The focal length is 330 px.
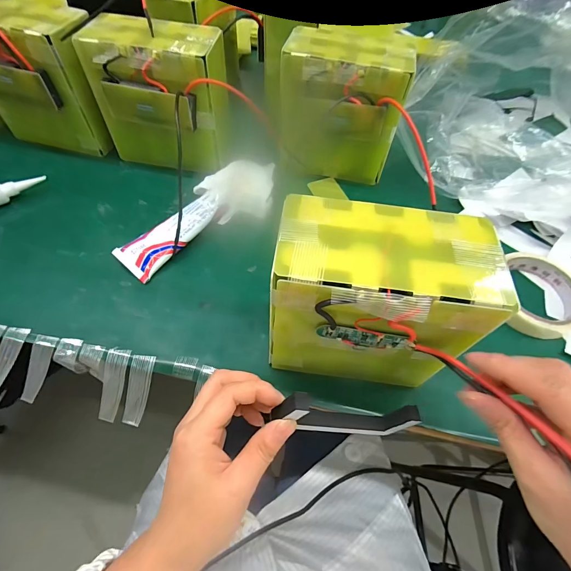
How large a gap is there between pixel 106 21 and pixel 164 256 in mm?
269

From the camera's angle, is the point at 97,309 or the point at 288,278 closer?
the point at 288,278

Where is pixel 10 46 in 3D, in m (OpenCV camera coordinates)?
(-0.293, -0.255, 0.350)

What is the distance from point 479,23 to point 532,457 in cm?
47.1

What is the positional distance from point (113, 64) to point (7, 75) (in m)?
0.134

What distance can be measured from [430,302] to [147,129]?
383 millimetres

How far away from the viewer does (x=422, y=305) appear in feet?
0.610

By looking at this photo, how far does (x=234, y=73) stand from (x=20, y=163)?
36.9 centimetres

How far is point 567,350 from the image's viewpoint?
32.6 cm

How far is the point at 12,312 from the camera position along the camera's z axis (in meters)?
0.325

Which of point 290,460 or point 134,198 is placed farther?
point 290,460

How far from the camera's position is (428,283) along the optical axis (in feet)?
0.612

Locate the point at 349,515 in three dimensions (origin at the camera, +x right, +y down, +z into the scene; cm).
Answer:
(7.1, 25.7, 36.6)

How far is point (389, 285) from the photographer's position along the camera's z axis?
18.5cm

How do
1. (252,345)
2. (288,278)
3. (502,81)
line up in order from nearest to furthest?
(288,278), (252,345), (502,81)

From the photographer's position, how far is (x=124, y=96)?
367 mm

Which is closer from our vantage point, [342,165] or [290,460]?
[342,165]

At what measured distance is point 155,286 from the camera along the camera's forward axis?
1.150ft

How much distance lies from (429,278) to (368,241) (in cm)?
4.1

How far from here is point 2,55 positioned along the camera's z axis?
358 millimetres

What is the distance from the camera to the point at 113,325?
0.322 m

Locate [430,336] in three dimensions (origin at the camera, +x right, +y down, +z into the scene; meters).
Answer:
(0.096, 0.034, 0.216)

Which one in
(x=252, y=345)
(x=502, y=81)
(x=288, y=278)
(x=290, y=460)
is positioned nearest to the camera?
(x=288, y=278)
